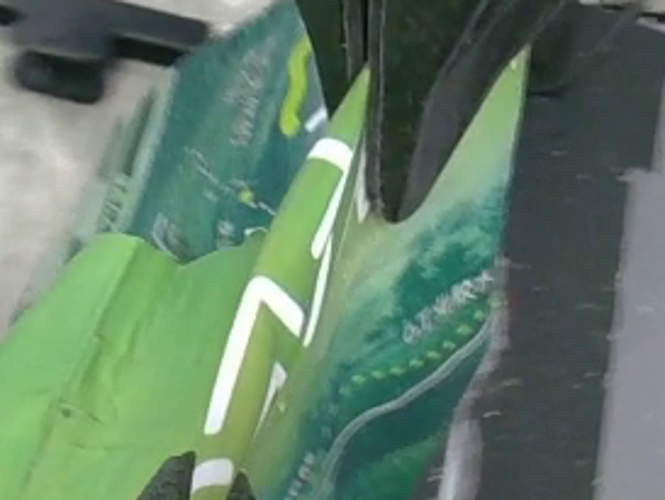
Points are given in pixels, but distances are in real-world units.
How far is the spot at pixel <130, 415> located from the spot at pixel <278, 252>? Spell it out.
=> six centimetres
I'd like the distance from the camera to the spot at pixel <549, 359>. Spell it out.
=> thirty-five centimetres
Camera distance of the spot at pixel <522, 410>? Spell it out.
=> thirty-four centimetres
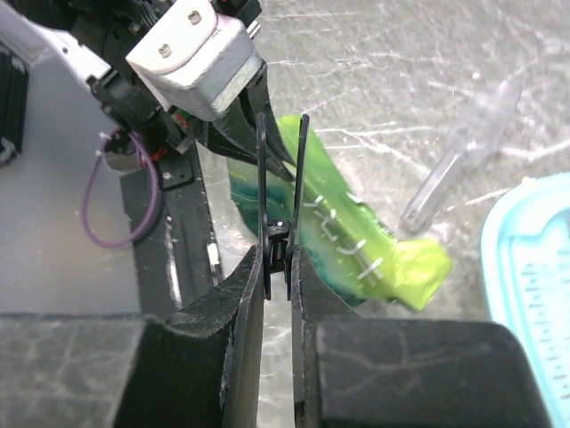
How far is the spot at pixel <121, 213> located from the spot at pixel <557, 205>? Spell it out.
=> fifty-four centimetres
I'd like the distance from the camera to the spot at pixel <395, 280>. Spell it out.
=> twenty-six centimetres
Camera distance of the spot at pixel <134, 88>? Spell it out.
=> forty-three centimetres
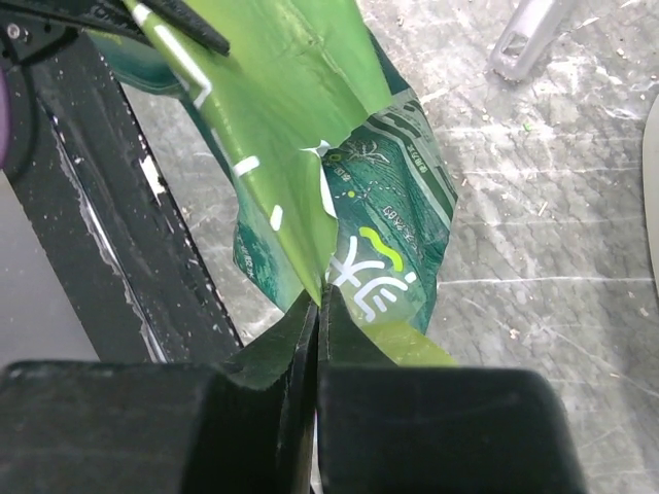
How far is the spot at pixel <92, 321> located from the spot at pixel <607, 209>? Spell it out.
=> thirty-nine centimetres
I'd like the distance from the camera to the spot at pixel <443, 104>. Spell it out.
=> twenty-seven centimetres
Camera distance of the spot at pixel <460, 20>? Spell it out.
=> twenty-seven centimetres
